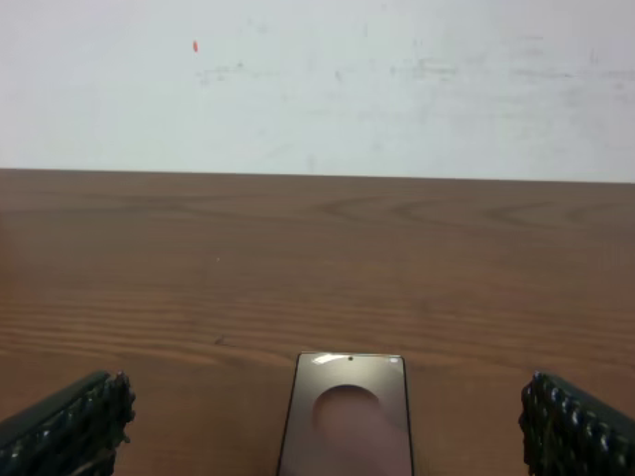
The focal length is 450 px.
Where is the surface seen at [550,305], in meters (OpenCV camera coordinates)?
(0.199, 0.057, 0.375)

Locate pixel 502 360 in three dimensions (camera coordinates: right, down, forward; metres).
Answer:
(0.136, 0.090, 0.323)

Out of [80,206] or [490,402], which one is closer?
[490,402]

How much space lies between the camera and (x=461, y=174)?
615 mm

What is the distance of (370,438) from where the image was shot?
0.27 meters

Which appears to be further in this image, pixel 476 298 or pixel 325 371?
pixel 476 298

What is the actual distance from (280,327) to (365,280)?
0.10 meters

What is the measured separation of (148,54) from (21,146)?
0.24m

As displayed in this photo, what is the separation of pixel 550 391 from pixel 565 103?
585 millimetres

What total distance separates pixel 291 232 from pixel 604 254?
322 millimetres

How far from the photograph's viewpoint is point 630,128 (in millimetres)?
572

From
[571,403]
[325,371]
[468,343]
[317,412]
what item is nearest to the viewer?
[571,403]

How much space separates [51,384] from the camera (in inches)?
12.14

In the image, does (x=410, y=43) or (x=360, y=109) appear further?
(x=360, y=109)

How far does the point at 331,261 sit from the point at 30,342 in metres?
0.26

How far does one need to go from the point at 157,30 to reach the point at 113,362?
16.11 inches

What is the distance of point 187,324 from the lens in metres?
0.36

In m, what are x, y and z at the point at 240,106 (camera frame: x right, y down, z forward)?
(-0.099, -0.171, 0.580)

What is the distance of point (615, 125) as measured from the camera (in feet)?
1.88

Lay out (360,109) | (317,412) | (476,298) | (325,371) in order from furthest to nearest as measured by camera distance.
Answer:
(360,109), (476,298), (325,371), (317,412)

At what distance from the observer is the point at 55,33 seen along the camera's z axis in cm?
55.0

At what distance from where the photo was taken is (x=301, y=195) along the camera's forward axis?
56.6 centimetres

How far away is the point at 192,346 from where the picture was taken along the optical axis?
34.0 centimetres
